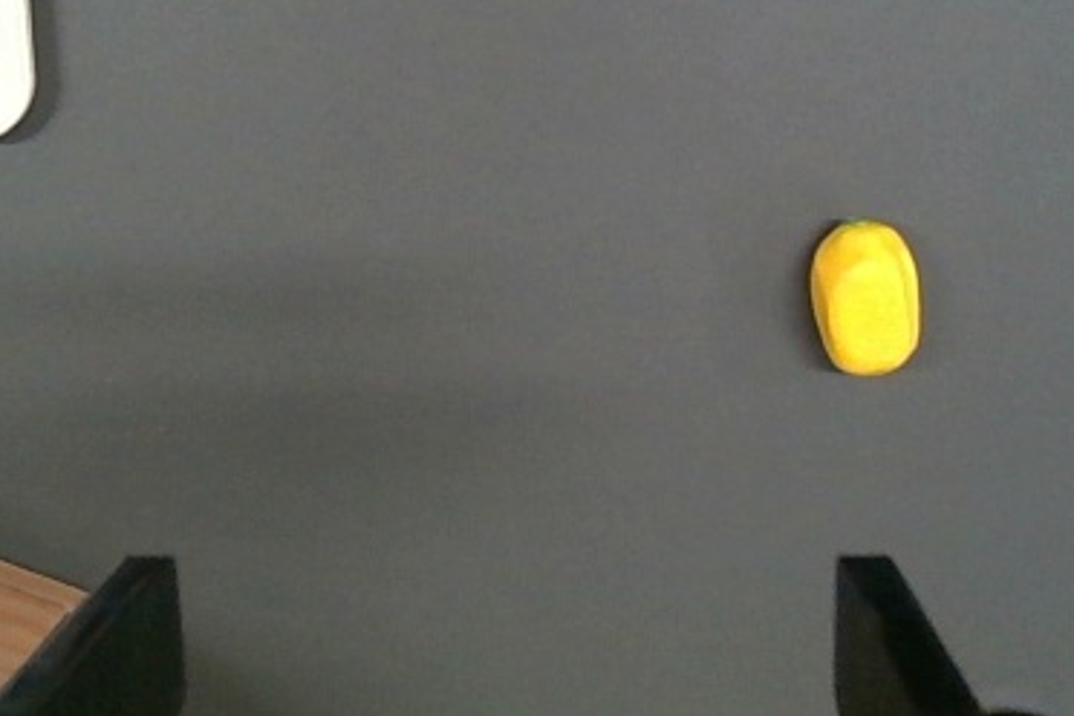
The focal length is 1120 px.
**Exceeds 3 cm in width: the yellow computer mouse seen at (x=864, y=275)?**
yes

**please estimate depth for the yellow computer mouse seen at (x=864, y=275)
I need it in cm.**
53.8 cm

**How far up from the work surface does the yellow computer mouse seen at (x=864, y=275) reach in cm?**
4.2 cm

